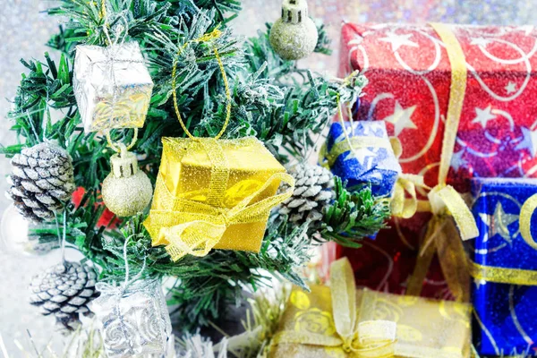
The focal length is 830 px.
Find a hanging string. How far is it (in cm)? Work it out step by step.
Pixel: (224, 77)
Edges: (195, 140), (204, 34)
Span in the image = √((204 − 195)² + (140 − 34)²) = 106 px
Actual span ≈ 4.6 cm
Distance from the camera = focal length × actual span / span in the image = 830 × 4.6 / 106 = 36.0 cm
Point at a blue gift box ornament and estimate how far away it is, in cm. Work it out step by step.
Pixel: (362, 156)
Edges: (329, 131), (395, 182)
Span in the image = √((395 − 329)² + (182 − 131)²) = 83 px
Actual span ≈ 4.4 cm
Distance from the camera = focal length × actual span / span in the image = 830 × 4.4 / 83 = 44.0 cm
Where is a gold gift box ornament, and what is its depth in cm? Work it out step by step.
Pixel: (214, 191)
Edges: (173, 259), (250, 138)
Span in the image = √((250 − 173)² + (259 − 138)²) = 143 px
Actual span ≈ 6.4 cm
Distance from the camera = focal length × actual span / span in the image = 830 × 6.4 / 143 = 37.1 cm
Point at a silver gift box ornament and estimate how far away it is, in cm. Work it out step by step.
Pixel: (112, 86)
Edges: (106, 46), (117, 127)
Span in the image = √((117 − 106)² + (127 − 46)²) = 82 px
Actual span ≈ 3.4 cm
Distance from the camera = focal length × actual span / span in the image = 830 × 3.4 / 82 = 34.4 cm
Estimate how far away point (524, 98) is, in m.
0.471
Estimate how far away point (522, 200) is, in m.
0.462
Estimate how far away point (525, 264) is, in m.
0.472
